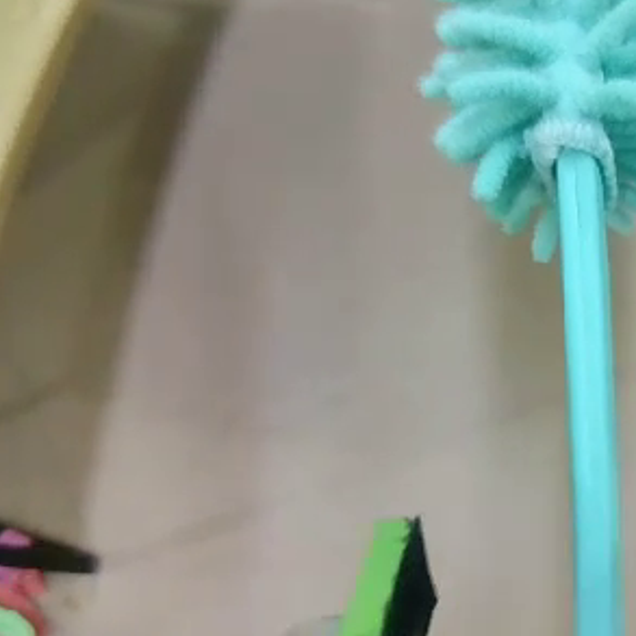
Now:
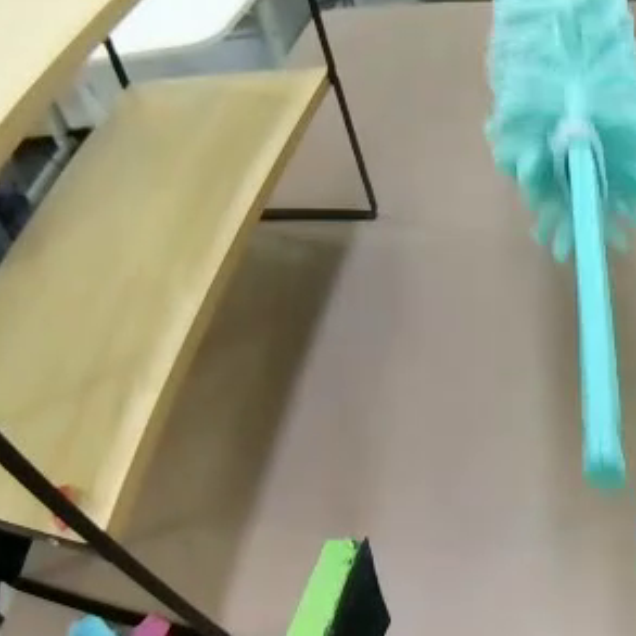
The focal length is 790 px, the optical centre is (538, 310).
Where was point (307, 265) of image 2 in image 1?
[172, 38]
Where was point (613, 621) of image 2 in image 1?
[551, 556]
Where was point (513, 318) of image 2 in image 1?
[443, 121]
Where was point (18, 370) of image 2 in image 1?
out of view
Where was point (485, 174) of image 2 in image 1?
out of view
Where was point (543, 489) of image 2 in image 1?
[471, 371]
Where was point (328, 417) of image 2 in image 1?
[201, 256]
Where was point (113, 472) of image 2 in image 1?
out of view
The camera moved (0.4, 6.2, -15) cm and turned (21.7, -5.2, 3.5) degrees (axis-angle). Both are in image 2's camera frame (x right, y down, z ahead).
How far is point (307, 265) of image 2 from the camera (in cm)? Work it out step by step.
Same point in image 1: (172, 38)
Lens distortion: too large to triangulate
Depth by eye ≈ 67.4 cm
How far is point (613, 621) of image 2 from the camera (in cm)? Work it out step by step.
Same point in image 1: (551, 556)
Lens distortion: too large to triangulate
Depth by eye ≈ 45.5 cm
